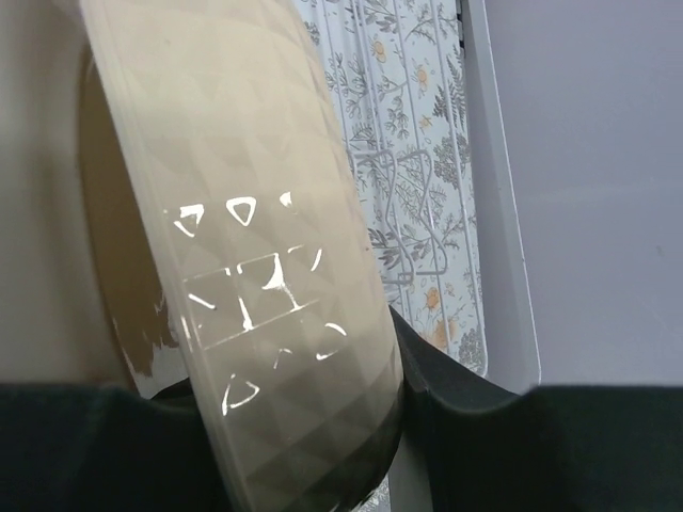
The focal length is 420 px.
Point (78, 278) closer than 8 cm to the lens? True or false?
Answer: false
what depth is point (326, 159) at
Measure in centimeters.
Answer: 8.5 cm
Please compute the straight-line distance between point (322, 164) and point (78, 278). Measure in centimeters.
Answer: 13.1 cm
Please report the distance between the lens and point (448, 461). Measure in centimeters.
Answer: 5.7 cm
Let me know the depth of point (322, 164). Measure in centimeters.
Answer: 8.4 cm
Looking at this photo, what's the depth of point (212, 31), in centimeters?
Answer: 7.3 cm
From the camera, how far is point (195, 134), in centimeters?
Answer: 6.8 cm
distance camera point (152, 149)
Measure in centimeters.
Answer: 6.3 cm
